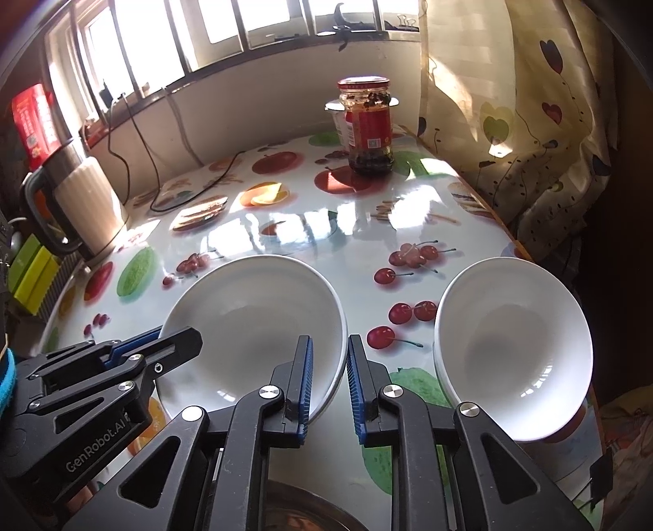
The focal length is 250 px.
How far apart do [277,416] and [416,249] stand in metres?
0.198

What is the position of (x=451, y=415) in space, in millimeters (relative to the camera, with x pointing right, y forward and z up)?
(41, 66, -45)

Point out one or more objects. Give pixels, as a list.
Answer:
- metal dish (302, 510)

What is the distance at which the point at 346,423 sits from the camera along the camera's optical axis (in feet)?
0.473

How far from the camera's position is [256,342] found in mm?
156

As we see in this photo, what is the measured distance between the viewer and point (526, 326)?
0.125m

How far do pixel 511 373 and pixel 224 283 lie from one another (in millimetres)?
203

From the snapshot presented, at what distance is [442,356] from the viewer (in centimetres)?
10.9

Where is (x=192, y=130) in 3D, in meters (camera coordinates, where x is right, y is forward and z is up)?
(-0.305, 0.441, 0.337)

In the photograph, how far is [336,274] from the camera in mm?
223

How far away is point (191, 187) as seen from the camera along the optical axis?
0.414 metres

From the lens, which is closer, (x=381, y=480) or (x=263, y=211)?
(x=381, y=480)

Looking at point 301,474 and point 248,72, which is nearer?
point 301,474

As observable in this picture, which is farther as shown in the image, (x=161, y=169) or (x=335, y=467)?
(x=161, y=169)

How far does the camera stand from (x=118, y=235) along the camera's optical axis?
0.350 m

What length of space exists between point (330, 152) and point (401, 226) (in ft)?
0.760

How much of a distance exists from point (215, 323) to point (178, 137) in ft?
1.765

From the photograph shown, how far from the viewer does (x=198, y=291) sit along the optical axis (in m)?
0.146
